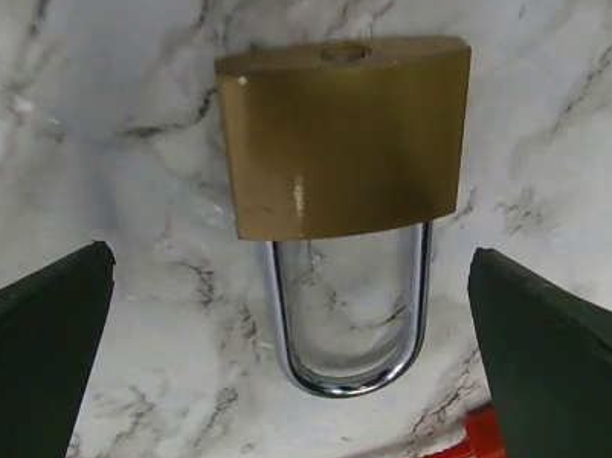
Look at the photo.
I need the approach-axis distance from the fingertips to the brass padlock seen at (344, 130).
Answer: around 1.2 centimeters
Should the hand be moved left or right to match up with the brass padlock?
Answer: right
